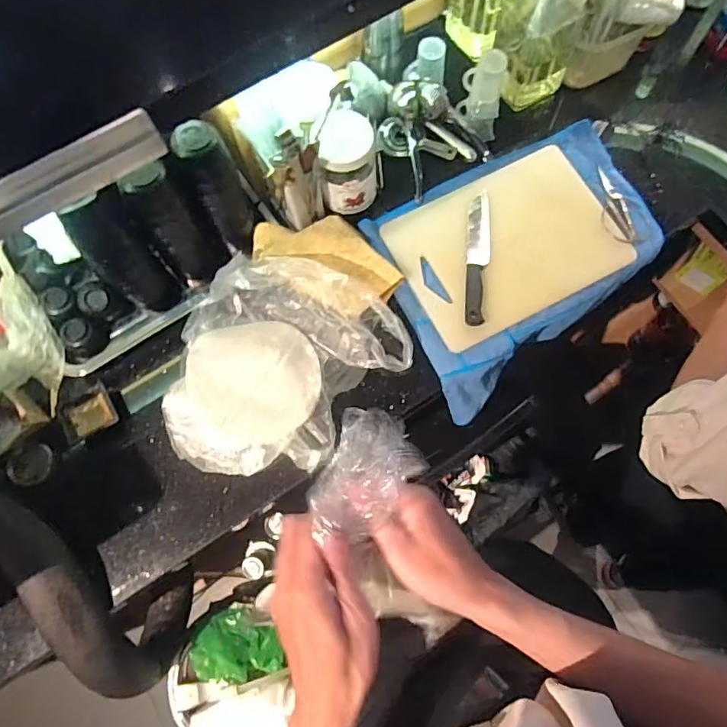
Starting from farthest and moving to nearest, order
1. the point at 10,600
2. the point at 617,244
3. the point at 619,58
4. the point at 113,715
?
the point at 113,715
the point at 619,58
the point at 617,244
the point at 10,600

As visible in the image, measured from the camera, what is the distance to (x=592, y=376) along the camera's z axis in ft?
4.717

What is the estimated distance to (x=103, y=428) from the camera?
0.748 metres

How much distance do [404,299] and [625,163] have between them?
478mm

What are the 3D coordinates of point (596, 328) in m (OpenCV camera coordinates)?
(0.668, -0.098, 1.405)

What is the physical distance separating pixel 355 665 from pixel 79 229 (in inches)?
22.70

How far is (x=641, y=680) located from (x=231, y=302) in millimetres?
662

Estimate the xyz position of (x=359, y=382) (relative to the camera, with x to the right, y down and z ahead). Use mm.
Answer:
(-4, 30, 756)

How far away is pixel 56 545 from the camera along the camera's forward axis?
27.81 inches

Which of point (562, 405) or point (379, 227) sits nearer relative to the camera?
point (379, 227)

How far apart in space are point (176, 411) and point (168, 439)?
42mm

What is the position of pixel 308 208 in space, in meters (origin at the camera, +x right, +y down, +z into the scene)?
(-0.081, -0.231, 0.769)

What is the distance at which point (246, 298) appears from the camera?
774 millimetres

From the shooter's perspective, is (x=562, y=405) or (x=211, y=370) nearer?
(x=211, y=370)

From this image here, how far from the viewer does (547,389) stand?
1419 mm

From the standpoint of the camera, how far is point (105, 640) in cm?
67.4

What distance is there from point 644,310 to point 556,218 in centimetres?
73.9

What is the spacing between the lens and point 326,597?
346mm

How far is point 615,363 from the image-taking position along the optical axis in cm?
140.5

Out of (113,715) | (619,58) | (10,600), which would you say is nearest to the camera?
(10,600)

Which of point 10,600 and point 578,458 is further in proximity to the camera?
point 578,458

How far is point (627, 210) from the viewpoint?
806 mm

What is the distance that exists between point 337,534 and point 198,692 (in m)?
0.665
